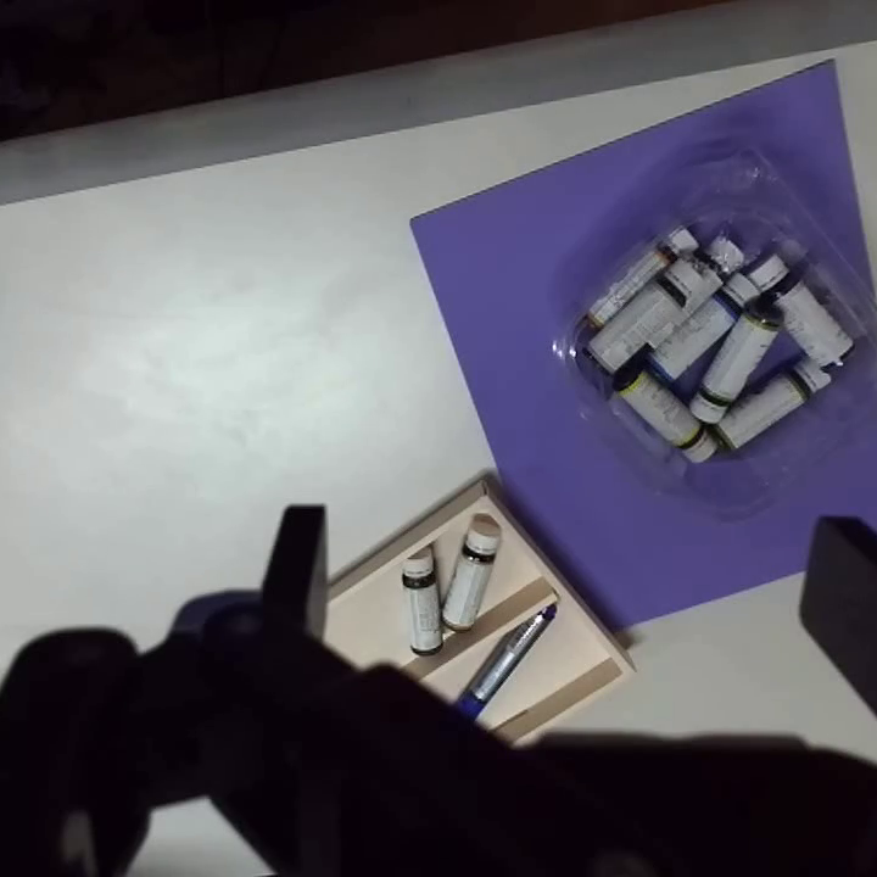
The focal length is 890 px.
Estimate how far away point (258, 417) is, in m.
0.59
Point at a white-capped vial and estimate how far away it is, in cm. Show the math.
Pixel: (797, 385)
Edges: (719, 438), (820, 369)
Size in the image = √((820 - 719)² + (438 - 369)²) = 122 px
True size ≈ 7.4 cm
Distance = focal length × true size / size in the image = 890 × 7.4 / 122 = 54.0 cm
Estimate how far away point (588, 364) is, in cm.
57.2
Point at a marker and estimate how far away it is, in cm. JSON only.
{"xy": [521, 637], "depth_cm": 63.3}
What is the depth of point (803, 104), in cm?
52.8
